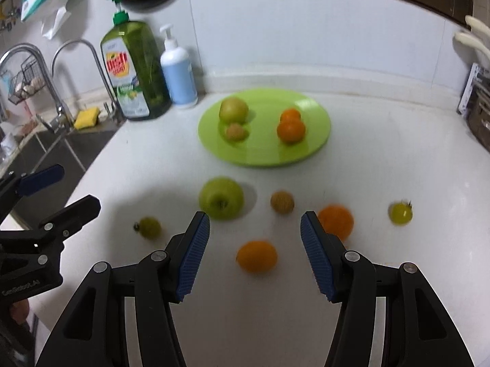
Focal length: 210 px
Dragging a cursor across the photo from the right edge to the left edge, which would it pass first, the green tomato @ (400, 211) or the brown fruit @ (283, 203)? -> the green tomato
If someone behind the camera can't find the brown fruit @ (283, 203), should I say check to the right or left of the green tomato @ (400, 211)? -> left
